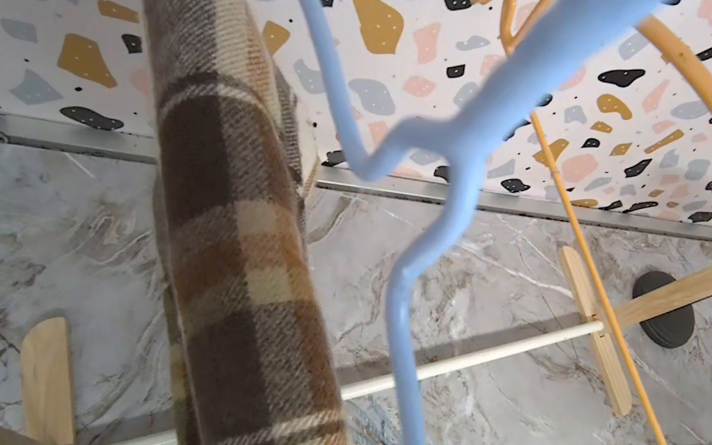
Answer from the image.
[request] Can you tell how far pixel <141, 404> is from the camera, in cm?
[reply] About 41.6 centimeters.
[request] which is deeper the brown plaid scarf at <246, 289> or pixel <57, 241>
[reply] Probably pixel <57, 241>.
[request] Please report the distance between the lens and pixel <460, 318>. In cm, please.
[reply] I'd estimate 52.9 centimeters.
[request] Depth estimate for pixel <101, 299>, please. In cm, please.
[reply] 44.6 centimeters.
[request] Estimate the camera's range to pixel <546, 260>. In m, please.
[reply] Pixel <546, 260> sits about 0.601 meters away.
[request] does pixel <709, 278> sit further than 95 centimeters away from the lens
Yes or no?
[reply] no
